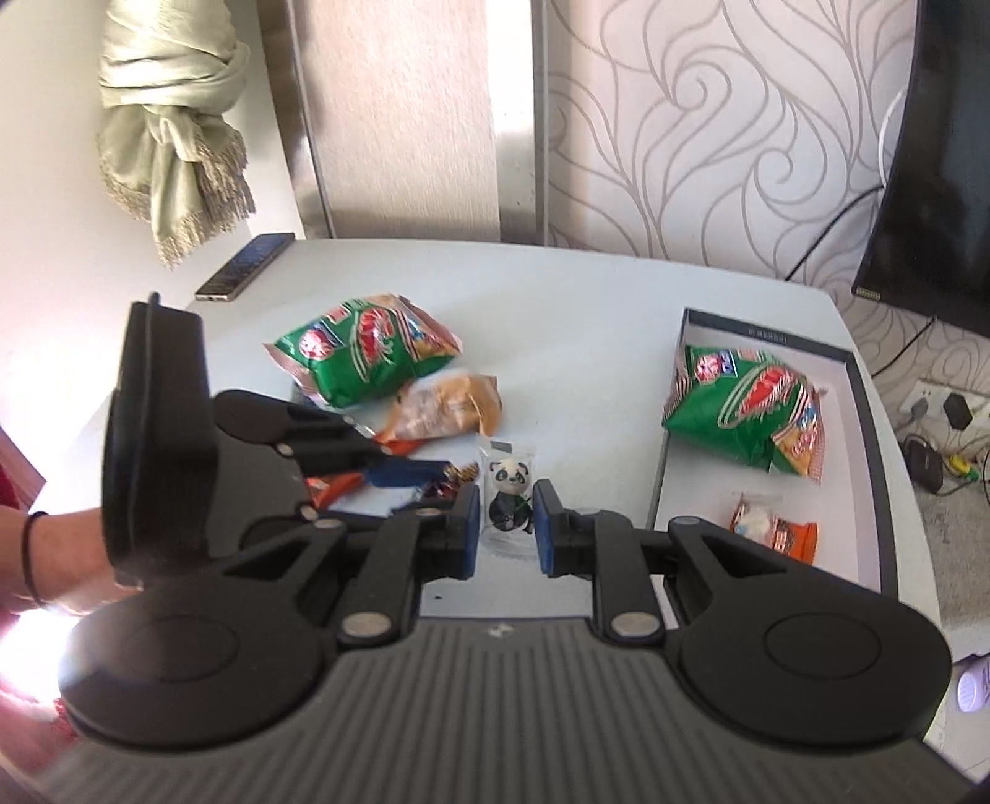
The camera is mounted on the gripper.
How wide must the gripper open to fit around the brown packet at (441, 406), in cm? I'd say 4.2 cm.
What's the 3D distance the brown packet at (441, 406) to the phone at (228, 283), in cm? Estimated: 40.7 cm.
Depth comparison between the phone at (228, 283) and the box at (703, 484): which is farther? That would be the phone.
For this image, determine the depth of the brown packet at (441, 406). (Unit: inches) 12.0 in from the camera.
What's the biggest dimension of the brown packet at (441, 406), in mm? That's around 78 mm.
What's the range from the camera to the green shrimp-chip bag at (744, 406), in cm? About 25.4 cm from the camera.
